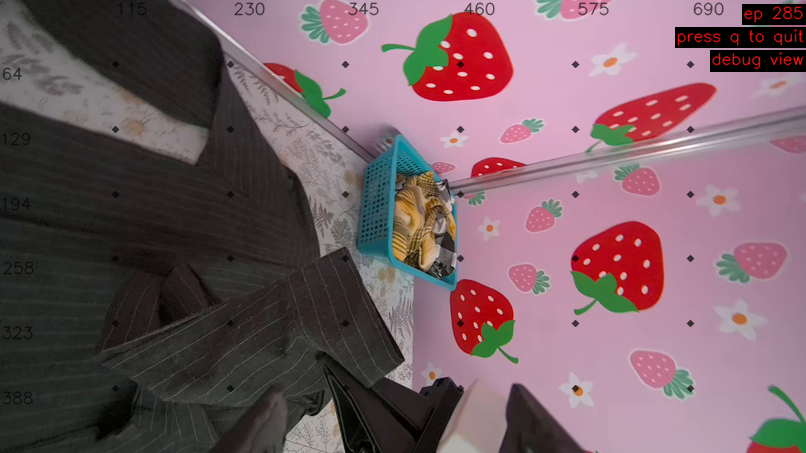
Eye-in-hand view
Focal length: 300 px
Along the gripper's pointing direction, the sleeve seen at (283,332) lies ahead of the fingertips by 96 millimeters.
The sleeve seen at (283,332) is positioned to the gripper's left.
